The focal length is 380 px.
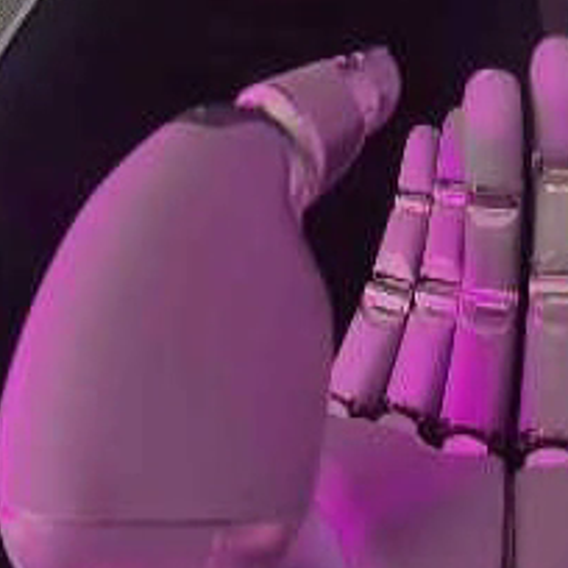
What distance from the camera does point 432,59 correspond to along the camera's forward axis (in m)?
0.712

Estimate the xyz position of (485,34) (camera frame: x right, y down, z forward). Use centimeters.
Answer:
(45.8, -43.5, 69.3)

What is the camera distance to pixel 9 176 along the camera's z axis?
3.092 ft

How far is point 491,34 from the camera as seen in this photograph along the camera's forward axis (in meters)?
0.687

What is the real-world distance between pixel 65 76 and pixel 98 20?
19.1cm

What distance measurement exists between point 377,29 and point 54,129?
0.913 metres

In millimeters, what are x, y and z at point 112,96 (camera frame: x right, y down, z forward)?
(-471, -391, 909)

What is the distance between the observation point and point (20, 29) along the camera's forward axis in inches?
45.76

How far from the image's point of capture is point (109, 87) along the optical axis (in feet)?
3.025

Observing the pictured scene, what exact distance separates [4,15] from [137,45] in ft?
2.696

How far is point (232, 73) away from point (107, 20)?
555 mm

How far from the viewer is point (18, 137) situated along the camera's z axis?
0.979 meters

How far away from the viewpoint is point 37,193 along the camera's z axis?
2.932 feet

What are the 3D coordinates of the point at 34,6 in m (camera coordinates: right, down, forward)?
(-1.054, -0.860, 1.186)

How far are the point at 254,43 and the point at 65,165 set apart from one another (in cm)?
56.4

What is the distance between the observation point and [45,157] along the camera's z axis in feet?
3.020

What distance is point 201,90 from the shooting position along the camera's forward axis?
83.4 centimetres

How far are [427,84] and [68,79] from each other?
1.024 metres
